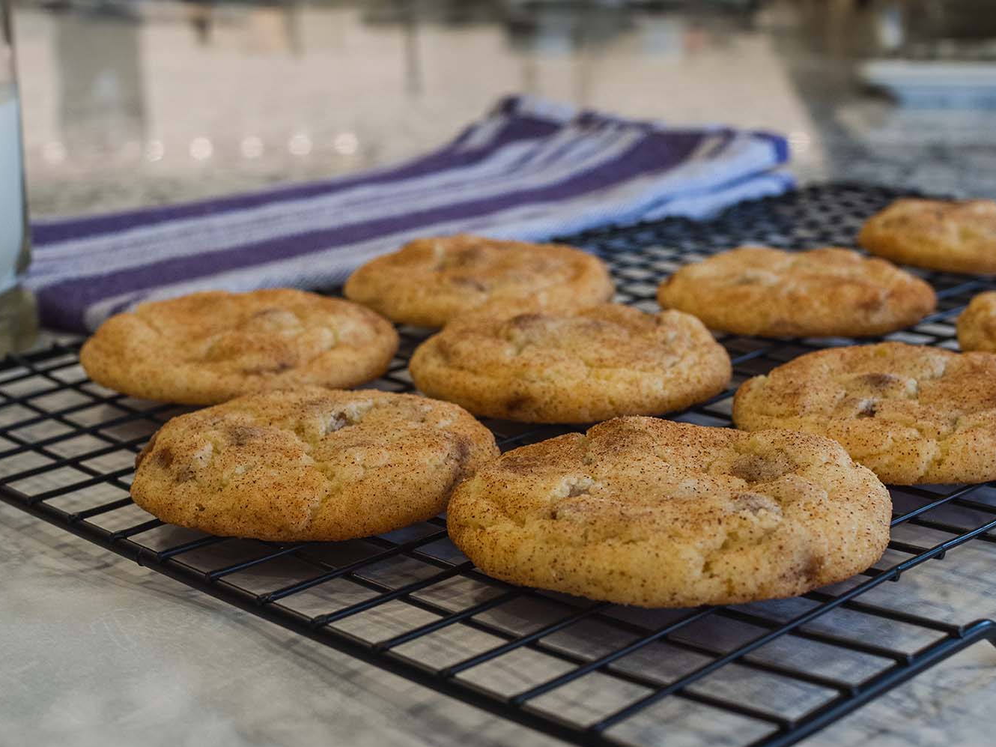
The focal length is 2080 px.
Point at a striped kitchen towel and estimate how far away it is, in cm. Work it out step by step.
Pixel: (401, 206)
Edge pixels: (26, 281), (780, 137)
Apparent size = √((780 - 26)² + (281 - 137)²) = 768 px
Real size ≈ 26.2 cm
Depth = focal length · real size / apparent size = 2080 · 26.2 / 768 = 71.0 cm
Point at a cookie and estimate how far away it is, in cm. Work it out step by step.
Pixel: (671, 513)
Edge pixels: (446, 513), (887, 513)
Apparent size = 887 - 446 = 441 px
Real size ≈ 8.9 cm
Depth = focal length · real size / apparent size = 2080 · 8.9 / 441 = 42.0 cm
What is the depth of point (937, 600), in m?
0.427
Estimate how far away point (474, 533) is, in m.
0.423
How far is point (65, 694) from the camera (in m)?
0.403
